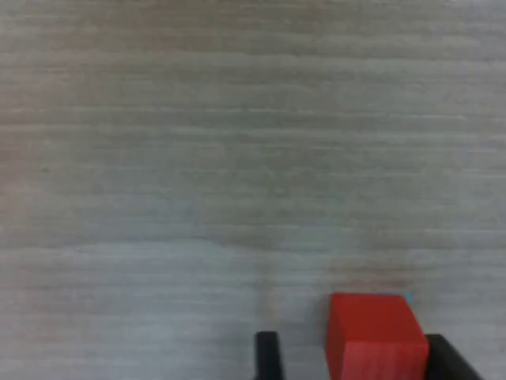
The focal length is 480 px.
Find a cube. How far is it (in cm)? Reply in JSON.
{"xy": [376, 342], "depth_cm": 14.1}
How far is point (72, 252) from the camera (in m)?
0.16
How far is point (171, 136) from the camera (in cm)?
14.6
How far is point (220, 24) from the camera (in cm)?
13.4
